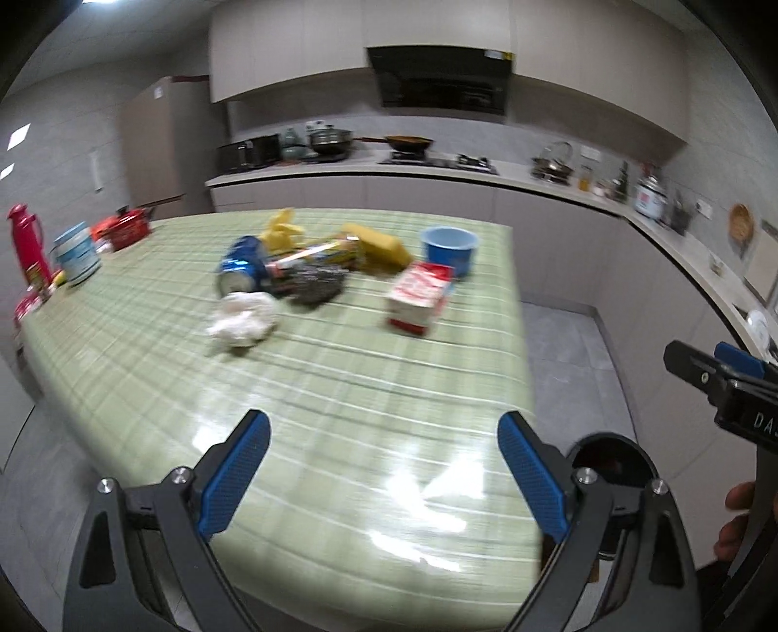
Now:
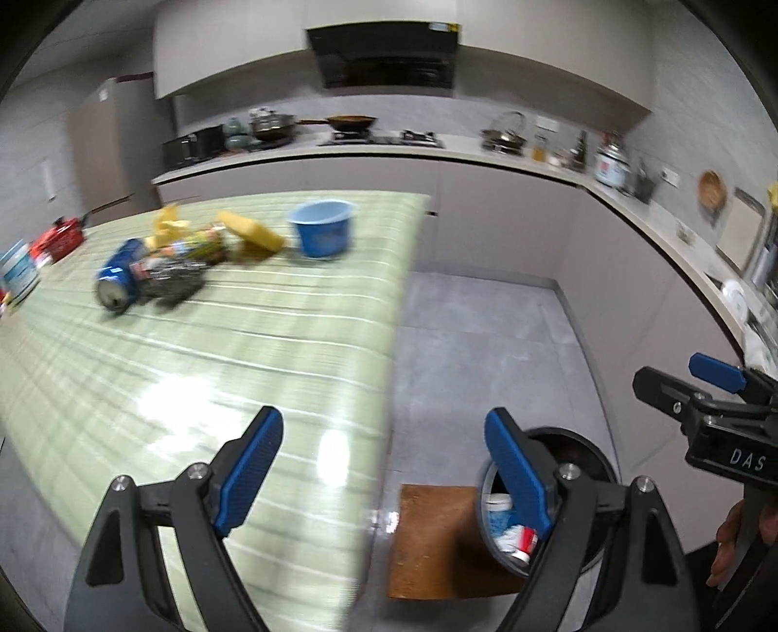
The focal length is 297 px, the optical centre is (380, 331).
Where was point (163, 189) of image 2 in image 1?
[216, 192]
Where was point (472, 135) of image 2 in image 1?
[522, 162]
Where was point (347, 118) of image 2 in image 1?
[407, 139]
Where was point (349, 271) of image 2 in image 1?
[478, 292]
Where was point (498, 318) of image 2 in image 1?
[542, 342]
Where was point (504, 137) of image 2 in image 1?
[553, 166]
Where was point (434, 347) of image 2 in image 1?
hidden
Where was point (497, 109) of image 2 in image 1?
[545, 137]
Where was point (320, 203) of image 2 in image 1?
[443, 229]
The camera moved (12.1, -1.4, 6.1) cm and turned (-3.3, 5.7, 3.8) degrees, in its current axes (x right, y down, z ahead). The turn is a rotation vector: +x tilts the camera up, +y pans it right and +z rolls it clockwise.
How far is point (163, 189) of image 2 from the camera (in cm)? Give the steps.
Match in image 1: (216, 192)
Lens distortion: too large to triangulate
Depth ≈ 163.9 cm
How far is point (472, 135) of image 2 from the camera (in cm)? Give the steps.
Match in image 1: (522, 162)
Lens distortion: too large to triangulate
Depth ≈ 165.7 cm
